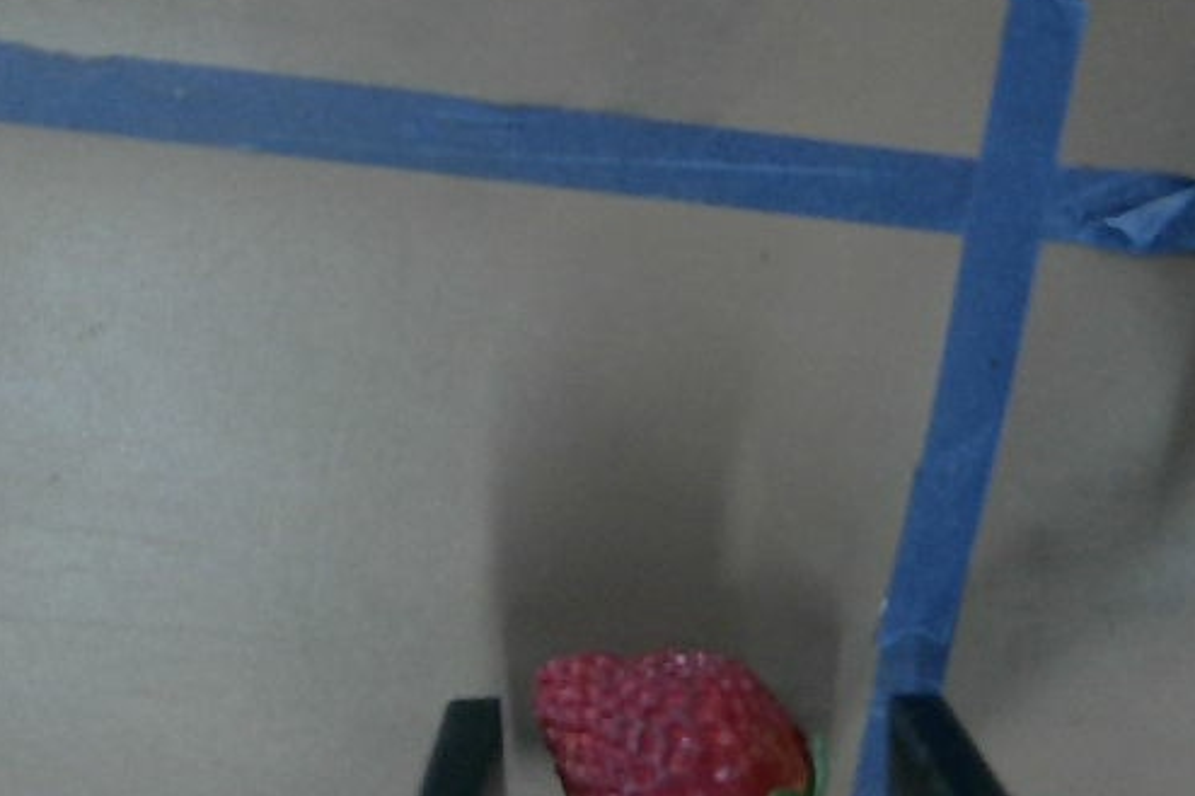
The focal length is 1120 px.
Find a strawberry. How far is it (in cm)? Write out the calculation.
Location: (688, 773)
Edge pixels: (562, 782), (816, 782)
Span in pixels = 816 − 562 = 254 px
Real span ≈ 3.2 cm
Distance = focal length × real span / span in pixels = 1120 × 3.2 / 254 = 14.1 cm
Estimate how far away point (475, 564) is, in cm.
15.6
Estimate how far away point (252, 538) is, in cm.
15.4
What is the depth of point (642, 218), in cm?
14.5
